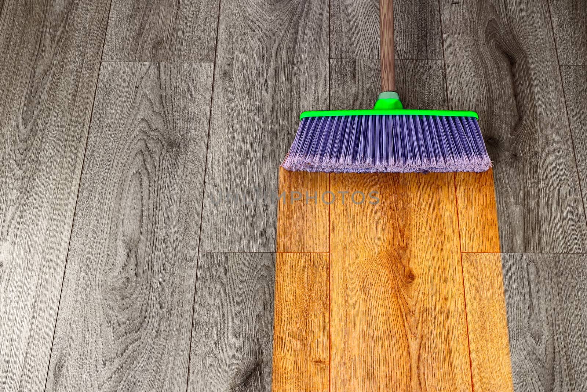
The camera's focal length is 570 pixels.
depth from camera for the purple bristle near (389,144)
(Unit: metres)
About 0.890 metres
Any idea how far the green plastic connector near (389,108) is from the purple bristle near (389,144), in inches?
About 2.5 inches
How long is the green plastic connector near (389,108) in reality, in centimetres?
About 28.1 centimetres
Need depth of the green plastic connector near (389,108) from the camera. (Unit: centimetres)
About 91.2 centimetres
